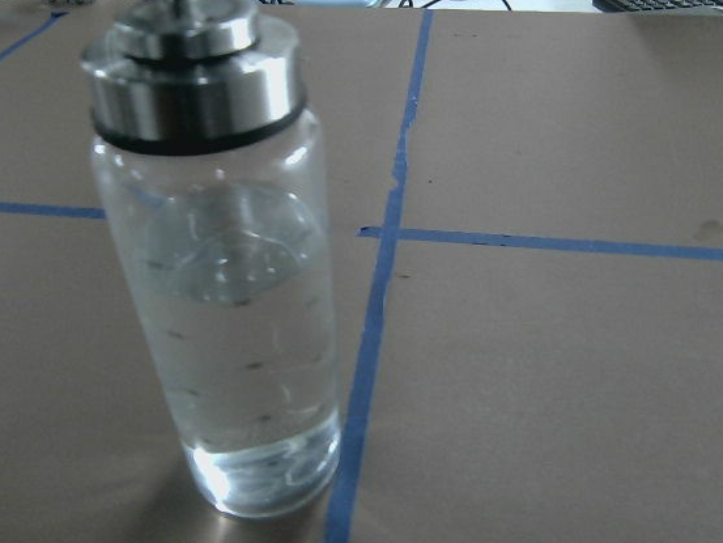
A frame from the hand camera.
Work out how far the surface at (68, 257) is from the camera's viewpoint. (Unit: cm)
34.3 cm
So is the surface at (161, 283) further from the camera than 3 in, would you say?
Yes
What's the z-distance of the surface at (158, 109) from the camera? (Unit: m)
0.130 m
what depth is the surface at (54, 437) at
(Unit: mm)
253 mm
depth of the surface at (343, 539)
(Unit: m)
0.220 m
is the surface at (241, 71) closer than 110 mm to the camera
No
